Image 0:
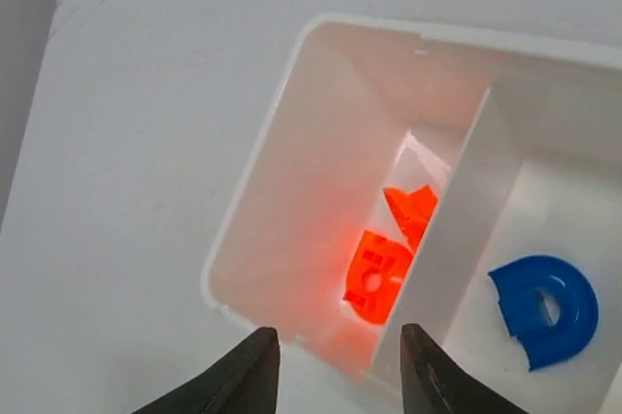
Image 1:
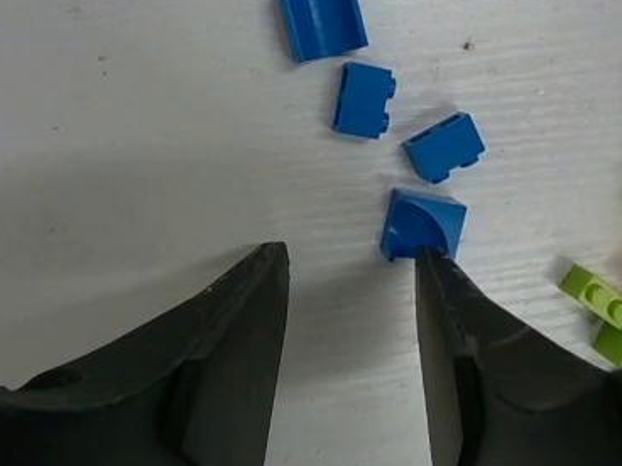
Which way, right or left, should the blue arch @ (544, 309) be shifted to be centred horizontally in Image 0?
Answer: left
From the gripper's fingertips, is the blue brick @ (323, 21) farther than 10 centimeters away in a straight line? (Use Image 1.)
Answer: no
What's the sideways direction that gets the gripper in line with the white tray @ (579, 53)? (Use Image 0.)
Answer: right
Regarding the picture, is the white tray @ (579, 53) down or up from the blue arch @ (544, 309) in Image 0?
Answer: up
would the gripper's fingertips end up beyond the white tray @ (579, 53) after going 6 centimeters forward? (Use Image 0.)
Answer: no
